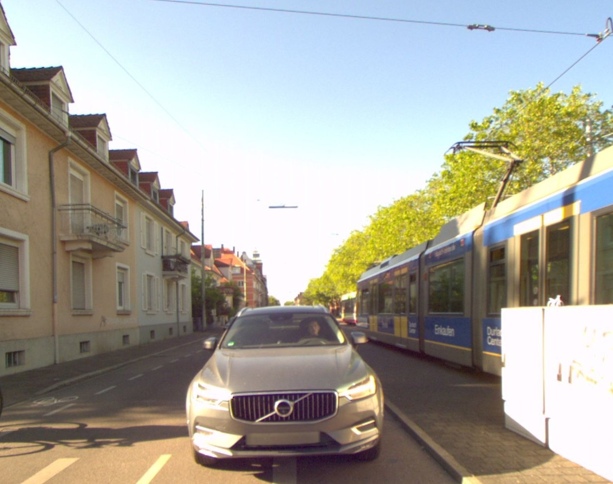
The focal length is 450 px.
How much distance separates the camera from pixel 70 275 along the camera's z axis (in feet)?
48.3

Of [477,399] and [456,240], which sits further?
[456,240]

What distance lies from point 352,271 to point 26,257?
6208cm

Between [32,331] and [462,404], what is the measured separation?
11588 mm

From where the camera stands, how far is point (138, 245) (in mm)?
22069

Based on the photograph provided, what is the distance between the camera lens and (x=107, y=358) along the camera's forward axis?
16.0m

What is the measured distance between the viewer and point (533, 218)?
22.1 feet

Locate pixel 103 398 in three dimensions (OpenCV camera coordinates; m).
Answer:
(-4.34, 3.30, 8.80)

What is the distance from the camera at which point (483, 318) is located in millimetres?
8323

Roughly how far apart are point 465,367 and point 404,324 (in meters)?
4.45

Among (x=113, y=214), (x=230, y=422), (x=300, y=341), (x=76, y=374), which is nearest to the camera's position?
(x=230, y=422)

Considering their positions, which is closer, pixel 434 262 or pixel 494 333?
pixel 494 333

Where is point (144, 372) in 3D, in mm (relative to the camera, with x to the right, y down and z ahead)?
(-4903, 3919, 12640)

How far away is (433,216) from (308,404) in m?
41.2

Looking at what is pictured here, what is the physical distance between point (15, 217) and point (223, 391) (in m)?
11.0

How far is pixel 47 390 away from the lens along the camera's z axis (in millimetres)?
9479

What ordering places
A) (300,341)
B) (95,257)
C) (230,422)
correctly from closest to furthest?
(230,422) < (300,341) < (95,257)

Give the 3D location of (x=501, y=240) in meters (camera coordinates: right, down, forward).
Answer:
(3.14, 0.03, 7.63)

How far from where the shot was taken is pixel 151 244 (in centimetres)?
2488

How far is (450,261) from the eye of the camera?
32.6 feet

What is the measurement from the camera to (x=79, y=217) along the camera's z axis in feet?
53.5

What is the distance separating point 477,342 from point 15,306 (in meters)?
11.9
